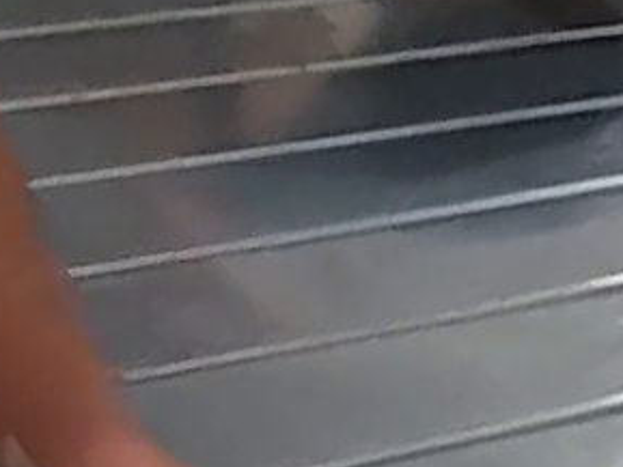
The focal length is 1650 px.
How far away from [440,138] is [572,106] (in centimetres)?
12.6

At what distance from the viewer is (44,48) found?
1366 mm

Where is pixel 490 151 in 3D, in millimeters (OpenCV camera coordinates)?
(139, -64, 1288)

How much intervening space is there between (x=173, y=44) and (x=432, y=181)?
294mm

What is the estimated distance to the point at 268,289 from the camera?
1.143 metres

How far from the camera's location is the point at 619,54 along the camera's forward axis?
1.414m

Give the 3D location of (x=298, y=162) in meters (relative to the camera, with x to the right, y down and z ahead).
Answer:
(-0.010, -0.055, 1.265)

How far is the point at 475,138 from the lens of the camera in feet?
4.245

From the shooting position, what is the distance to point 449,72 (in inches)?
53.60

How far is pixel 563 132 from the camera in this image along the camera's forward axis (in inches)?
51.22

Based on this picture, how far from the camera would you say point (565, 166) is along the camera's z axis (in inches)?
49.85

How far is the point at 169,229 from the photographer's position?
1.202 m

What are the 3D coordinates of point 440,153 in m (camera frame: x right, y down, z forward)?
(0.101, -0.062, 1.285)

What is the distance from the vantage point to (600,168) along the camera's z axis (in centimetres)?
127.2
